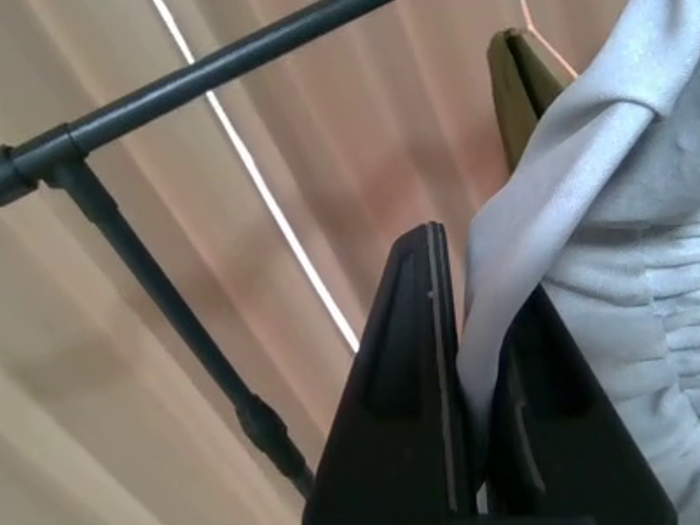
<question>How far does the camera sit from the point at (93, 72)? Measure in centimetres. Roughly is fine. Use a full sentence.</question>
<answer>Relative to the camera, the point at (93, 72) sits at a depth of 59 cm.</answer>
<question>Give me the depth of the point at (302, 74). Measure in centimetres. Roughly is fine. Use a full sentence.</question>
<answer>The distance from the camera to the point at (302, 74) is 64 cm.</answer>
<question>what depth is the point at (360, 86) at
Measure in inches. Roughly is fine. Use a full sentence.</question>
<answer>The point at (360, 86) has a depth from the camera of 26 in.</answer>
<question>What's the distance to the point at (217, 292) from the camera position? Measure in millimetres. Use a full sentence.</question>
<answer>From the viewpoint of this photo, the point at (217, 292) is 722 mm away.</answer>
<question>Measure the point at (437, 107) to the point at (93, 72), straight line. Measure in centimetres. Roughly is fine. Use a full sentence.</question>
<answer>The point at (437, 107) and the point at (93, 72) are 37 cm apart.</answer>
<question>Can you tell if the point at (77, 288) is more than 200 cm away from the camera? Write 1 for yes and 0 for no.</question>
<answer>0</answer>
